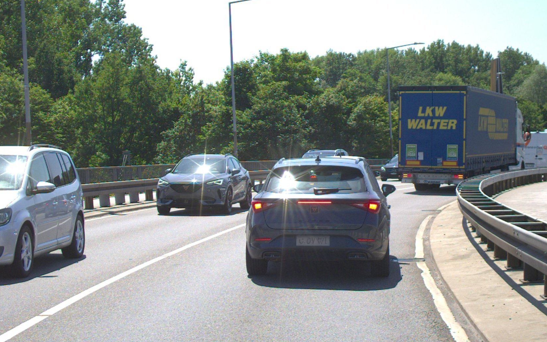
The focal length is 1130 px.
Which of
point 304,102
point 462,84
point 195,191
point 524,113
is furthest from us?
point 304,102

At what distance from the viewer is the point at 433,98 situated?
139 ft

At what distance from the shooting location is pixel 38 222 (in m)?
13.9

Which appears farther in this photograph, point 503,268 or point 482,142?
point 482,142

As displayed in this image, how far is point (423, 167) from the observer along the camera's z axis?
1676 inches

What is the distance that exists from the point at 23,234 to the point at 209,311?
3.65 metres

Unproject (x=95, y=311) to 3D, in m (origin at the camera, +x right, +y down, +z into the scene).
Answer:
(-1.69, 1.32, 10.69)

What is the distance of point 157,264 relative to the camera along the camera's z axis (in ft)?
50.3

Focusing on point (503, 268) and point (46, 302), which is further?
point (503, 268)

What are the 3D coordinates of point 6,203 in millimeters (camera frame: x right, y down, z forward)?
(-3248, 396, 13698)

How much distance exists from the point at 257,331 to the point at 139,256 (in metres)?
7.23

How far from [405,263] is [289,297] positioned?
12.8ft

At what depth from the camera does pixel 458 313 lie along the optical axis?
10.5 m

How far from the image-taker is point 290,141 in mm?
73774

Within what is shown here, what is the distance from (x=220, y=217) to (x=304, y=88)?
5249 cm

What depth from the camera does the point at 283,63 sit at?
79.7m

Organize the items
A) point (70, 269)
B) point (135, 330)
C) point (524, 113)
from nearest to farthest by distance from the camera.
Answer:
point (135, 330), point (70, 269), point (524, 113)

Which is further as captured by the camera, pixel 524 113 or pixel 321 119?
pixel 321 119

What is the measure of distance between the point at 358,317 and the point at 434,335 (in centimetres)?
139

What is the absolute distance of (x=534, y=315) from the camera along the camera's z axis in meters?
9.80

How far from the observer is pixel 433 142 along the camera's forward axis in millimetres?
42353

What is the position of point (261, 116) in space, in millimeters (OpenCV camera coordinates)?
(-784, -3707, 77190)

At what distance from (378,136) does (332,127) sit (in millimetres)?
3205
